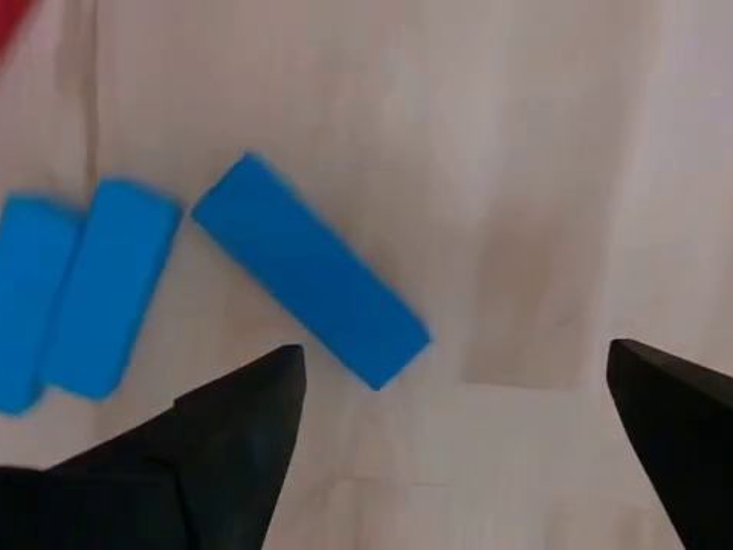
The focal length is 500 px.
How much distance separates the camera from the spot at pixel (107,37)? 16.9 cm
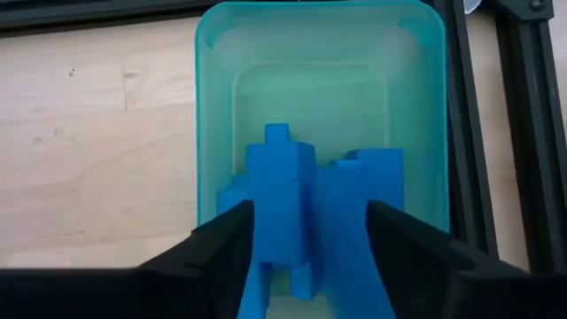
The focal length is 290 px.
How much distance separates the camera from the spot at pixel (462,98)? 19.0 cm
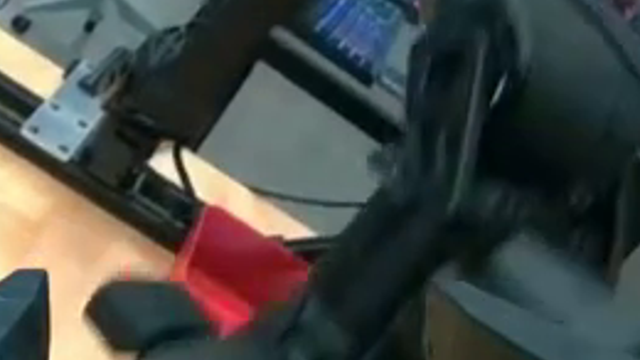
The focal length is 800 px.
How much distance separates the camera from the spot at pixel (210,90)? 62.6 cm
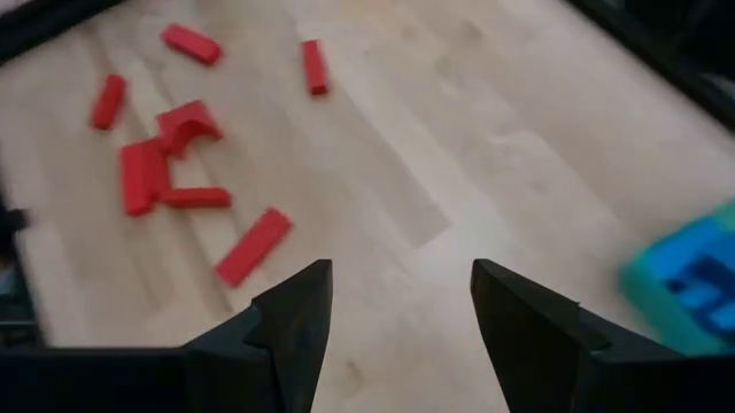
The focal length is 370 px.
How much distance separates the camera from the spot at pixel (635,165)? 38.7 cm
